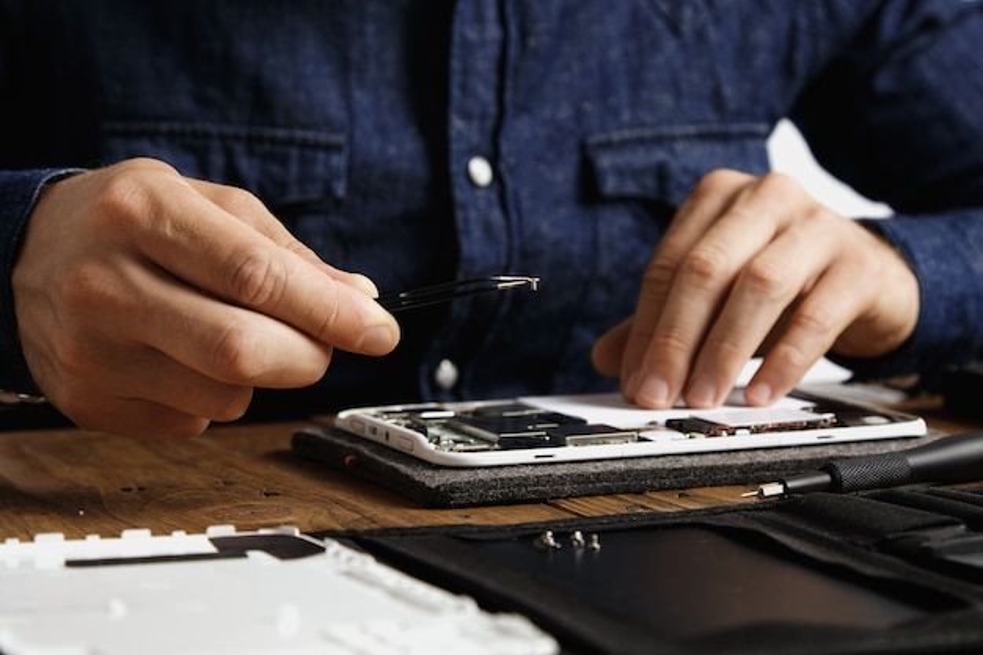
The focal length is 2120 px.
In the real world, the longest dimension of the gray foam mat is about 0.201 metres.
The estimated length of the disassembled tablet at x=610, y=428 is 0.196 metres.
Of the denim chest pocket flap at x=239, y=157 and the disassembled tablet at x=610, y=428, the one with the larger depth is the denim chest pocket flap.
